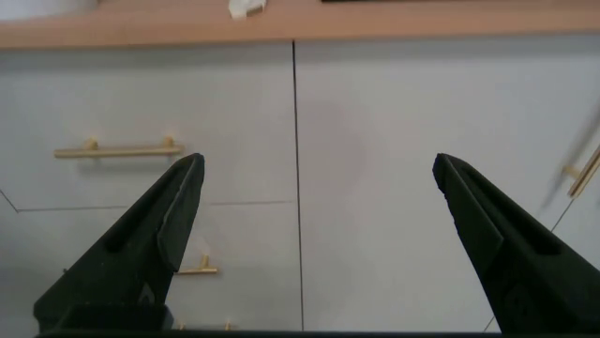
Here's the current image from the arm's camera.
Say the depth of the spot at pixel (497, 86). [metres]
about 0.303 metres
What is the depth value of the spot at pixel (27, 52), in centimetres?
about 26.3 centimetres
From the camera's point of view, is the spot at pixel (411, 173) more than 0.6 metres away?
no
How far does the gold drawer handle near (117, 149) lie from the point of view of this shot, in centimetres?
about 33.2 centimetres
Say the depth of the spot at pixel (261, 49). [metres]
about 0.269 metres
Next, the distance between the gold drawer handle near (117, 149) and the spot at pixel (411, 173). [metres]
about 0.339 metres
